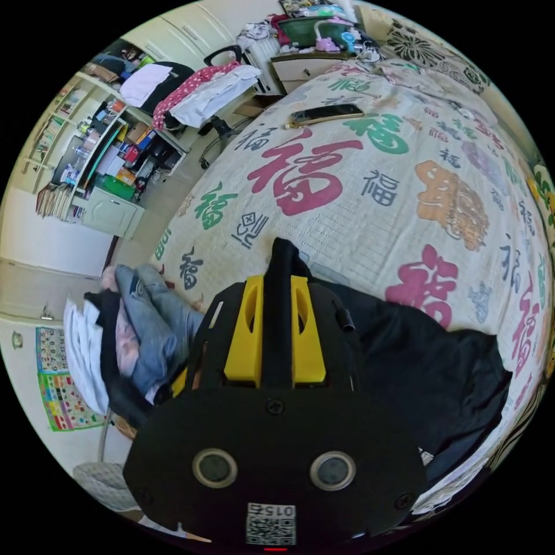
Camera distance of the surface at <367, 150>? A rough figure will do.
~25 centimetres
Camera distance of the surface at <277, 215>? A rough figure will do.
~29 centimetres
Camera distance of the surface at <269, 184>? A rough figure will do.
~31 centimetres
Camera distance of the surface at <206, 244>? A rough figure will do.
~34 centimetres
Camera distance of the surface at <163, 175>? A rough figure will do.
~148 centimetres
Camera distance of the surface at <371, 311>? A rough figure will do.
~21 centimetres
